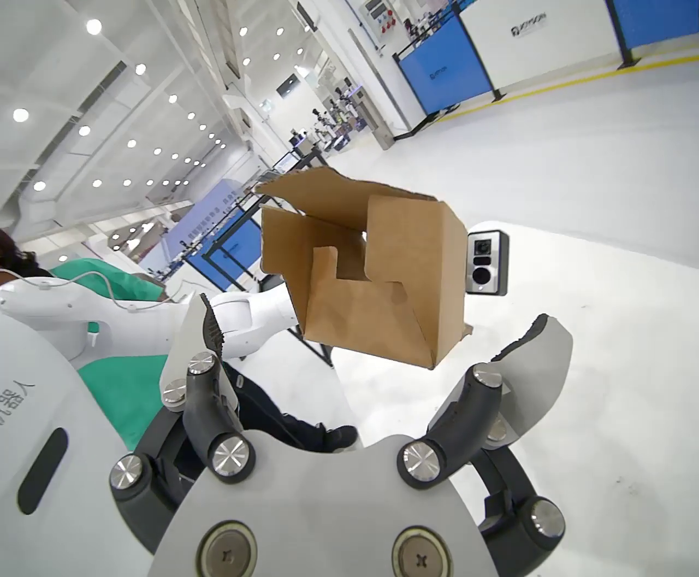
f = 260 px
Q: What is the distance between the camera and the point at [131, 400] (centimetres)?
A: 73
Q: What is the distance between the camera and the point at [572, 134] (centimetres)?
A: 162
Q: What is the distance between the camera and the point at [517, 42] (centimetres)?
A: 218
